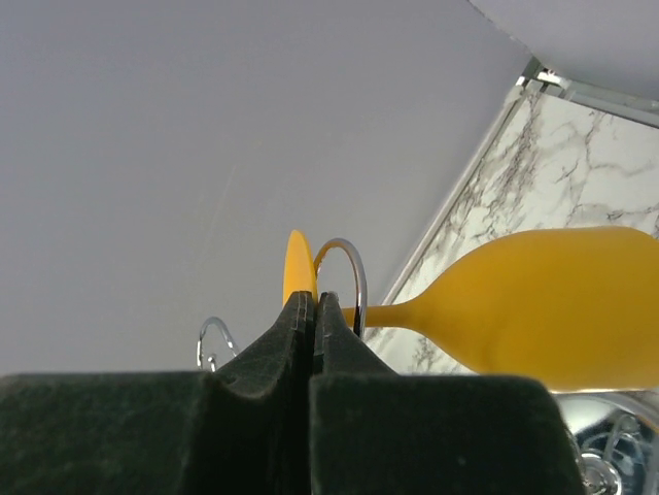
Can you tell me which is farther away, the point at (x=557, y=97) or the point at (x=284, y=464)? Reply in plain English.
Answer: The point at (x=557, y=97) is further.
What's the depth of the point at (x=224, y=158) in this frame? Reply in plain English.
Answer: Somewhere near 411 mm.
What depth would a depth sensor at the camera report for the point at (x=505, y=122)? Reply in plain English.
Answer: The depth is 517 mm.
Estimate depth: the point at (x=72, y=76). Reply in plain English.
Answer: Somewhere near 324 mm.
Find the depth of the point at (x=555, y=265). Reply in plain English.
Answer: Estimated at 168 mm.
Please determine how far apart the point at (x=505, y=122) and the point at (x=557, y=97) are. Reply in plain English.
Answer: Looks like 64 mm.
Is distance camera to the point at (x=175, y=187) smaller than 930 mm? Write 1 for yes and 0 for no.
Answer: 1
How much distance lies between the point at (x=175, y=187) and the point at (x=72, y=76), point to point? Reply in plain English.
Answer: It comes to 123 mm.
